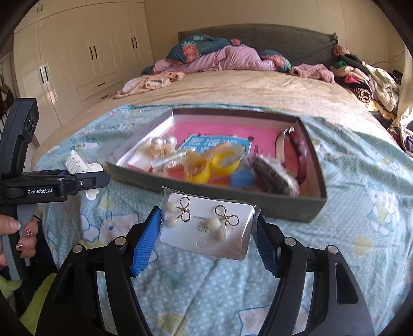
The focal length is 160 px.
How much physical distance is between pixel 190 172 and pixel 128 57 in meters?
2.727

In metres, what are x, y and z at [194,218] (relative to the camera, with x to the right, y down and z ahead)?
(-0.007, 0.033, 0.105)

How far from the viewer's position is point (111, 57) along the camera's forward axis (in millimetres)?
1610

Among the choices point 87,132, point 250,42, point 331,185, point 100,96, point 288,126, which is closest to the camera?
point 331,185

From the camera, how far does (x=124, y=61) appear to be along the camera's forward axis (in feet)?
5.996

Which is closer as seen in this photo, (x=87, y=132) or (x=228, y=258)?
(x=228, y=258)

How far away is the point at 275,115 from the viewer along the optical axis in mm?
298

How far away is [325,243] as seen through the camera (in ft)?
0.396

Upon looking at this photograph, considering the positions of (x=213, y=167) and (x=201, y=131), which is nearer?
(x=213, y=167)

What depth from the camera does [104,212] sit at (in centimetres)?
19.2

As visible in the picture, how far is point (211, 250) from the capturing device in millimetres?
97

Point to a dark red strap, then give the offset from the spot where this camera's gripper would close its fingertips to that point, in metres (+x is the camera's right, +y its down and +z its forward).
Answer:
[297,150], offset (0.099, -0.058, 0.022)

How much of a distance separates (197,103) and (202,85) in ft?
1.155

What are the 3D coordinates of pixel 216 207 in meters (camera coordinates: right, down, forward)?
(0.008, 0.026, 0.107)

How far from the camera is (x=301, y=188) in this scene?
175mm

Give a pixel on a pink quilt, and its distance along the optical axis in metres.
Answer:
(227, 59), 1.172 metres

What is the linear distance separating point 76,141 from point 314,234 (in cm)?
64.0

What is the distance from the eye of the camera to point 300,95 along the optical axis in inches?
20.81

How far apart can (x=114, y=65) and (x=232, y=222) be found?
266.3cm
